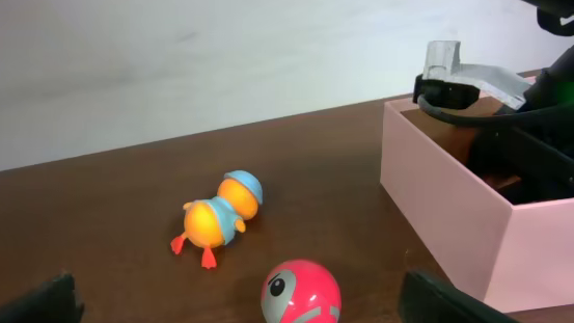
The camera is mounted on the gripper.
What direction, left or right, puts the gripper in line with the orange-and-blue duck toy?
left
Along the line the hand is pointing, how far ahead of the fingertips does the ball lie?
roughly 0.094 m
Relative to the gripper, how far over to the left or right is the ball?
right 0.039 m
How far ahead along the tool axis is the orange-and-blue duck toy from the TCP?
roughly 0.210 m
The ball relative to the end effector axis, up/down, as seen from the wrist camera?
down 0.103 m
